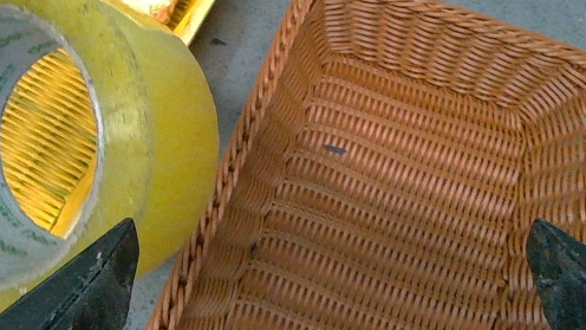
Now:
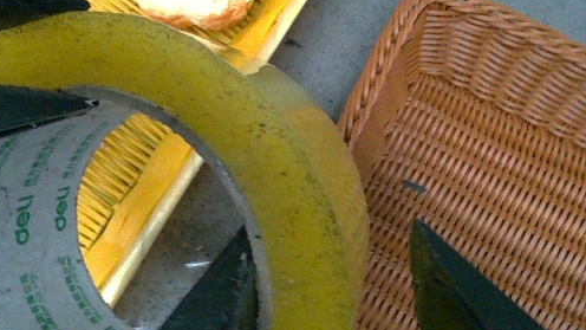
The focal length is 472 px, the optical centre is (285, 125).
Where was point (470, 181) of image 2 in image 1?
[385, 139]
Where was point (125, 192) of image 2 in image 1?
[75, 184]
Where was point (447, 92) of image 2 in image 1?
[357, 67]
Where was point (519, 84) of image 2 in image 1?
[417, 51]
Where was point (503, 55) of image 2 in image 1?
[398, 26]
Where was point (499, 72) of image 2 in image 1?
[398, 43]
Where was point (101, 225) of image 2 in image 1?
[54, 216]
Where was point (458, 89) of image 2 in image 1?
[367, 63]
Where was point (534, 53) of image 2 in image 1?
[422, 20]
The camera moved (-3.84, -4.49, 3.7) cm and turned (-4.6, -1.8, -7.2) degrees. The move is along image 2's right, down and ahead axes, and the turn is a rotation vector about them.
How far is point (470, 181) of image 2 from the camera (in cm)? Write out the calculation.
Same point in image 1: (385, 139)
Lens distortion: small
Corrected for the turn = (385, 139) rotated by (4.6, 1.8, 7.2) degrees = (400, 115)
Disparity in x = 400 - 470 = -70 px
Pixels from centre = 400 - 285 = 115 px
Depth = (focal length · move right - pixels from centre · move ahead) / disparity = (472 · (-3.84) - 115 · 3.7) / (-70) = (-1812.48 - 425.5) / (-70) = -2237.98 / (-70) = 32.0 cm
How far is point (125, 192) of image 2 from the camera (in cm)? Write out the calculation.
Same point in image 1: (75, 184)
Lens distortion: small
Corrected for the turn = (75, 184) rotated by (4.6, 1.8, 7.2) degrees = (90, 120)
Disparity in y = 120 - 192 = -72 px
Pixels from centre = 120 - 125 = -5 px
Depth = (focal length · move down - pixels from centre · move ahead) / disparity = (472 · (-4.49) - (-5) · 3.7) / (-72) = (-2119.28 - (-18.5)) / (-72) = -2100.78 / (-72) = 29.2 cm
